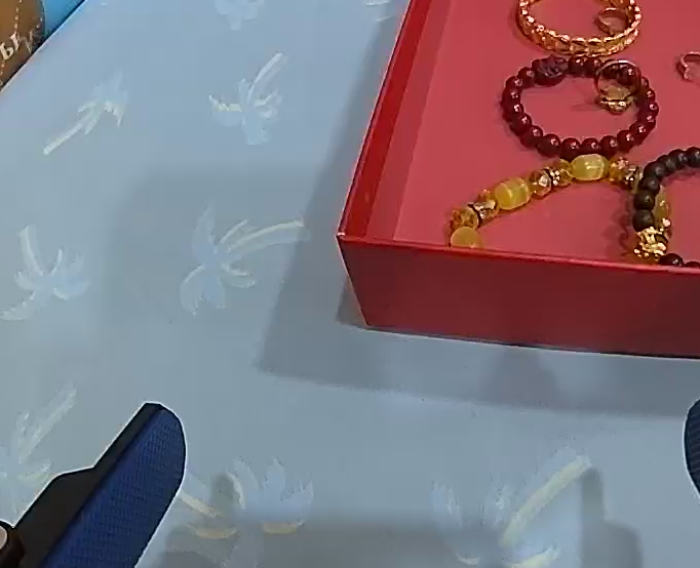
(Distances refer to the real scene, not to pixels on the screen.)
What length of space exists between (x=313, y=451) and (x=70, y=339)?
0.334ft

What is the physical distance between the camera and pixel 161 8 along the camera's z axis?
0.330m

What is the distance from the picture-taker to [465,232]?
205 mm

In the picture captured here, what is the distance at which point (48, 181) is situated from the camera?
264 millimetres

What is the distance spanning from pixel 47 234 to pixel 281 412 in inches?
5.28

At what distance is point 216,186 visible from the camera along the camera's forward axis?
24.6 centimetres

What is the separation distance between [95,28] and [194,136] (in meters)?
0.137

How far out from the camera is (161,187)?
25.1 centimetres

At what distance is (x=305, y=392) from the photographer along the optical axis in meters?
0.194

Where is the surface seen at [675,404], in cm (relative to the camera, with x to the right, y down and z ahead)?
(9.6, 3.8, 16.9)

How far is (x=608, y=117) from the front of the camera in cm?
23.2

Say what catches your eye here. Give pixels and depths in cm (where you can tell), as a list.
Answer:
- table (183, 210): 24.1 cm
- small ring (689, 62)
- shallow red box (674, 308): 15.1 cm
- gold cuff (578, 15): 26.9 cm
- dark red bead bracelet (578, 113)

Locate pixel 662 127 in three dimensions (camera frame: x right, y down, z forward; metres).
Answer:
(0.125, -0.062, 0.225)

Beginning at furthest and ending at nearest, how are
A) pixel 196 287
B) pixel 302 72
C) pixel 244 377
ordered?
pixel 302 72 → pixel 196 287 → pixel 244 377

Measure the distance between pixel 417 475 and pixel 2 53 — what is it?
0.306 m

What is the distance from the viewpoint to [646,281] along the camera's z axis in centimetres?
14.3

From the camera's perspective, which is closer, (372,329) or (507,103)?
(372,329)

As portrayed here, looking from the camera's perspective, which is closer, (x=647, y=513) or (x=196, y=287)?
(x=647, y=513)
